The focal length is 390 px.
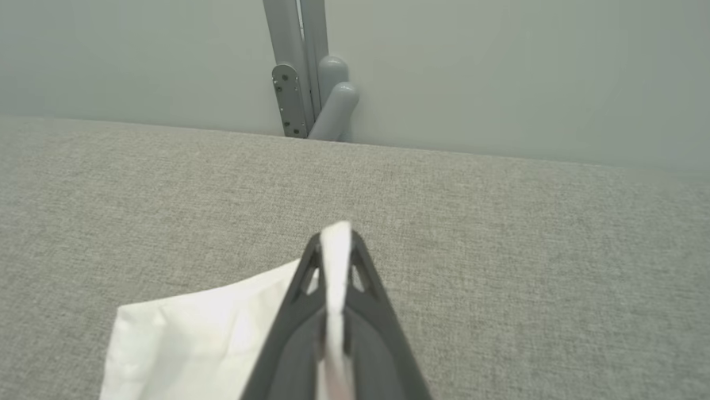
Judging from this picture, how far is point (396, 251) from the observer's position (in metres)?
0.198

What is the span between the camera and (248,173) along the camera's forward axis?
0.798 ft

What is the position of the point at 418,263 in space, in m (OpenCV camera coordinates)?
(0.031, 0.031, 0.193)

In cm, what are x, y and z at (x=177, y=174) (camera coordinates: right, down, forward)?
(-11.3, -1.7, 24.2)

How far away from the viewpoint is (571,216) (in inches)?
8.63

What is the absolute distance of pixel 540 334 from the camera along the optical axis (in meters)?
0.168

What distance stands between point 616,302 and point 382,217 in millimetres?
113

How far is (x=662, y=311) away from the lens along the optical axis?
0.583ft

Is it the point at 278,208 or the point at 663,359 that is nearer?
the point at 663,359

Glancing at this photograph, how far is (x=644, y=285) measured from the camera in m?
0.187

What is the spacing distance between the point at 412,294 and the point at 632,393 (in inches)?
3.52

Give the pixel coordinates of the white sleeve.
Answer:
(195, 371)

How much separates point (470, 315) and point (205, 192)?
0.160 m

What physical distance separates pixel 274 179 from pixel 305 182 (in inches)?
0.77

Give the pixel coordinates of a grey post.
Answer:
[298, 32]

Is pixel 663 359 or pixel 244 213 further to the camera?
pixel 244 213

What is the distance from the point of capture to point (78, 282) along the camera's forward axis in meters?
0.180

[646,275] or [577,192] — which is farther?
[577,192]

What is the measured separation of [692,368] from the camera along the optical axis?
15.9cm
